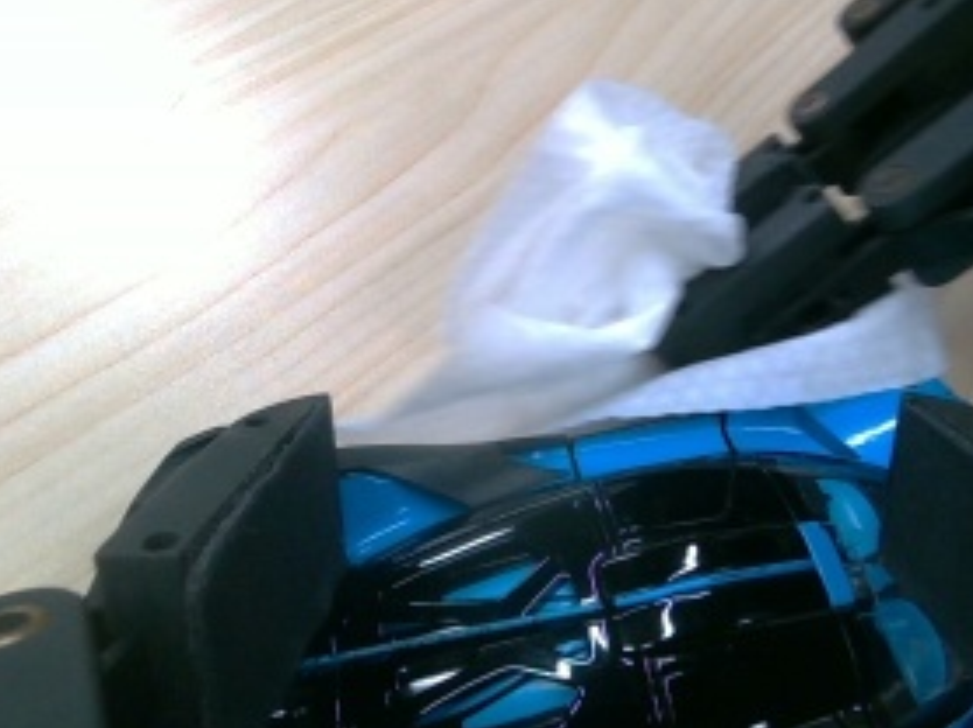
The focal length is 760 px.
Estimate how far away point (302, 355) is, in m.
0.149
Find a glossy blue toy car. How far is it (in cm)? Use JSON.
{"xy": [624, 638], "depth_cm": 8.9}
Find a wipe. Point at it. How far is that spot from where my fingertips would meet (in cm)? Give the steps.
Where the fingertips would meet: pixel (604, 446), depth ≈ 11.4 cm
Wipe: pixel (614, 222), depth ≈ 10.9 cm
Ahead = object depth − fingertip depth = 10.9 − 11.4 = -0.5 cm
Right of the fingertips ≈ 0.1 cm
Down from the fingertips ≈ -3.2 cm
Straight-line distance = √(ahead² + right² + down²) = √((-0.5)² + 0.1² + (-3.2)²) = 3.2 cm
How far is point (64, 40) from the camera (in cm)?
19.7
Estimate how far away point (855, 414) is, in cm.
10.7
